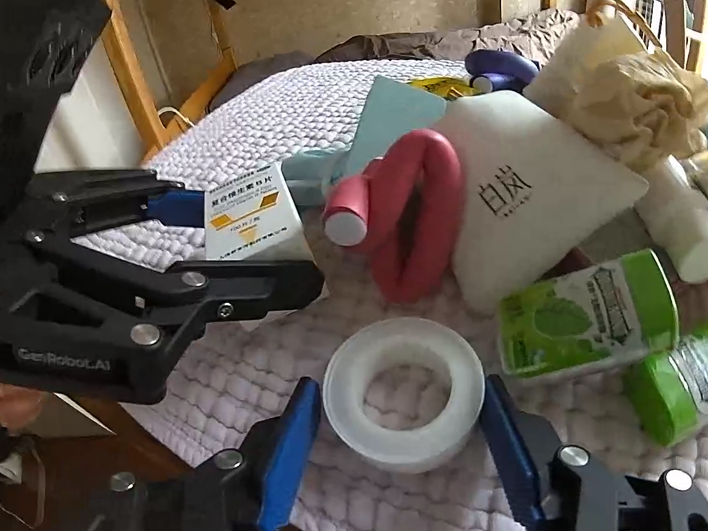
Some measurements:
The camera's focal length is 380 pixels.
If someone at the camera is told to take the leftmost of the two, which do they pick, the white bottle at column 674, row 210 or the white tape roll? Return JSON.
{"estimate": "the white tape roll"}
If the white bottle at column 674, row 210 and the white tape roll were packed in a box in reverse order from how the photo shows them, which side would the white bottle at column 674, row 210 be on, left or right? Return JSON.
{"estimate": "left"}
